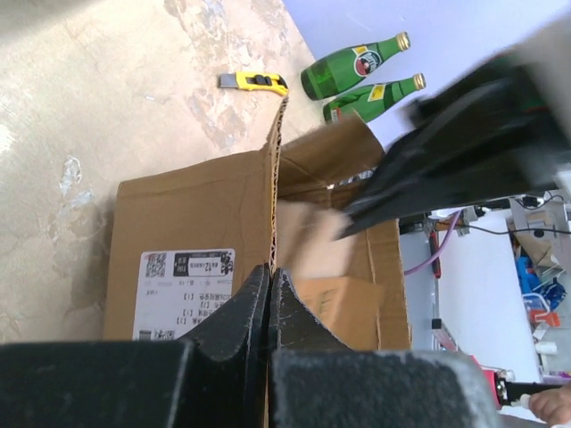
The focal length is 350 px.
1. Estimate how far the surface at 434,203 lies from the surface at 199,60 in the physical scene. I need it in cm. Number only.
34.4
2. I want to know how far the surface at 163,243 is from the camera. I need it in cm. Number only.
22.1
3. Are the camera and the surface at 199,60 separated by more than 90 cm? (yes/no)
No
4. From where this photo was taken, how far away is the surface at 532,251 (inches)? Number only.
103.9
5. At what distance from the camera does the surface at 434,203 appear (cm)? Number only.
19.3
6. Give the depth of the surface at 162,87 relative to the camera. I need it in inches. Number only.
14.1
